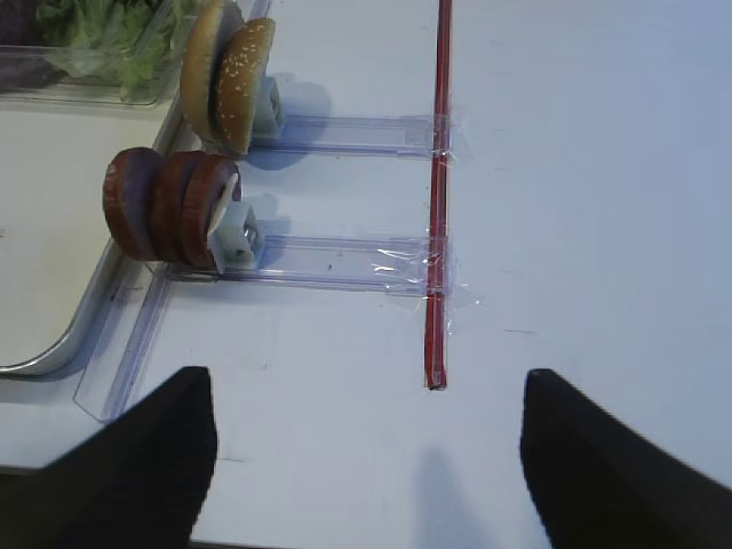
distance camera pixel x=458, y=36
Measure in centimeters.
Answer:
The camera is separated from pixel x=458, y=36 by 45.9 cm.
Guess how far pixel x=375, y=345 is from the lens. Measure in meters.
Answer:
Pixel x=375, y=345 sits 0.302 m from the camera.
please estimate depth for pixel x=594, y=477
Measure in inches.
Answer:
Relative to the camera, pixel x=594, y=477 sits at a depth of 3.4 in.
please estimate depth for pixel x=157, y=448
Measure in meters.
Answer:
In this image, the depth of pixel x=157, y=448 is roughly 0.091 m.
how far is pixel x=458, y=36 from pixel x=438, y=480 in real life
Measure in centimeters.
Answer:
The 3D distance between pixel x=438, y=480 and pixel x=458, y=36 comes to 35.0 cm.
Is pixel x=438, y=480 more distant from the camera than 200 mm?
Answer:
Yes
